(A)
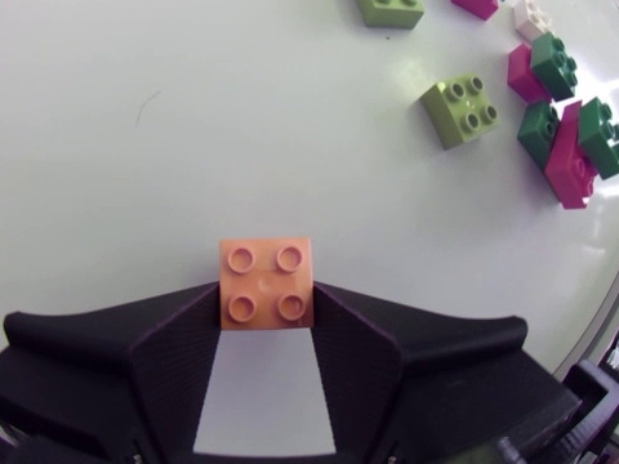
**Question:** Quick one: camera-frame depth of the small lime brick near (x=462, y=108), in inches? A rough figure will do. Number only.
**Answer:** 5

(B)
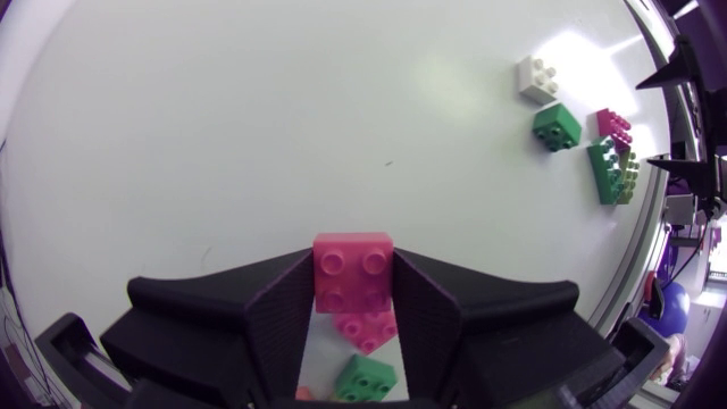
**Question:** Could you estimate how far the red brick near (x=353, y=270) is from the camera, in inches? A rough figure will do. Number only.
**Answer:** 4

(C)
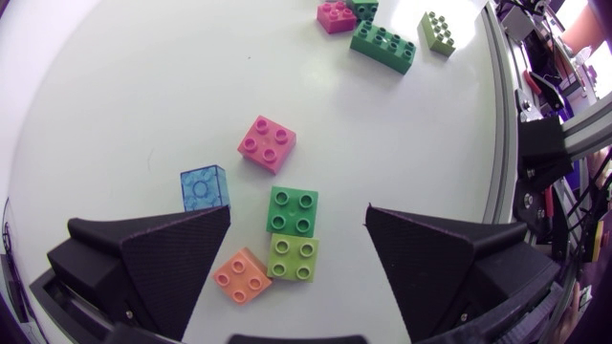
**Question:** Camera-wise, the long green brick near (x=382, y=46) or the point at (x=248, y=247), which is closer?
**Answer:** point at (x=248, y=247)

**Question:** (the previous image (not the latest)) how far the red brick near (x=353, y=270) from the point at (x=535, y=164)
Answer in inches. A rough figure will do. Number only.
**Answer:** 7

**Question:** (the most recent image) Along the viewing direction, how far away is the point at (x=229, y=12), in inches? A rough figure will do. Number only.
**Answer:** 9

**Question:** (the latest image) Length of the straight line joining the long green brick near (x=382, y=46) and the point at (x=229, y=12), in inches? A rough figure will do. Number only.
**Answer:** 7

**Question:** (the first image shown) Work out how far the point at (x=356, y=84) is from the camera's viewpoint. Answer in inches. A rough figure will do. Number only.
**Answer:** 5

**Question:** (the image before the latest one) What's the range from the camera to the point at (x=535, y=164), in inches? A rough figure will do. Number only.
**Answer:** 7

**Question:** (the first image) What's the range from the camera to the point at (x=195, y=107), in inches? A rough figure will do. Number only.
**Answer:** 5

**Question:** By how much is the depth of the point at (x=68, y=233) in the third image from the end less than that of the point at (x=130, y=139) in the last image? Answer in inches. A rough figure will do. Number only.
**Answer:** 2

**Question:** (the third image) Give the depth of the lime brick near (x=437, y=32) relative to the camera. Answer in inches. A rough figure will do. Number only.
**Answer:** 7

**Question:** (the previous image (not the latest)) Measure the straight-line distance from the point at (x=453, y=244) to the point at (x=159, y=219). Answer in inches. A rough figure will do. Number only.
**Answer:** 8

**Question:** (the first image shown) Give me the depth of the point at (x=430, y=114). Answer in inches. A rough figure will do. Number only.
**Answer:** 5

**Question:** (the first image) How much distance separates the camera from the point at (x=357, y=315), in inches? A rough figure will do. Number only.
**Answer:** 3

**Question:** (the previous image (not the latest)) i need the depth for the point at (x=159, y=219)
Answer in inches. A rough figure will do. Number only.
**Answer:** 6

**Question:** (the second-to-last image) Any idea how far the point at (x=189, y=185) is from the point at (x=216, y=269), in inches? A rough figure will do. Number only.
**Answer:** 2

